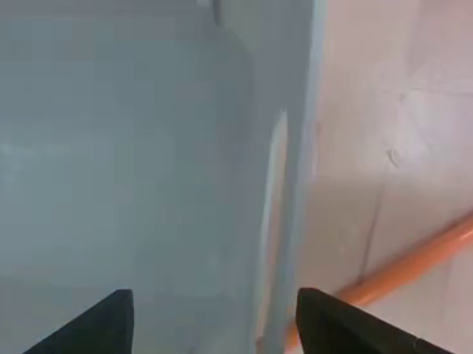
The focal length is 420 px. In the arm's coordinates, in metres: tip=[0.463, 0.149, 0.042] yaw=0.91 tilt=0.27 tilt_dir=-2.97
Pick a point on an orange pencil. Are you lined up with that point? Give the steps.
Orange pencil: at (462, 229)
Going straight down, the gripper lands at: (230, 258)
Error right in the image ≈ 0.078 m
Error up in the image ≈ 0.014 m
Image right, in the arm's axes = (cos(yaw), sin(yaw)) = (cos(0.91), sin(0.91)) = (0.614, 0.790)
Image up, in the arm's axes = (-sin(yaw), cos(yaw)) = (-0.790, 0.614)
Move = error right * image right + error up * image up = 0.078 * (0.614, 0.790) + 0.014 * (-0.790, 0.614) = (0.037, 0.070) m
New position = tip + move = (0.463, 0.149) + (0.037, 0.070) = (0.500, 0.219) m
Length of the move = sqrt(0.037^2 + 0.070^2) = 0.079 m
Lined up (within 0.02 m)? 0.079 >= 0.02, so no
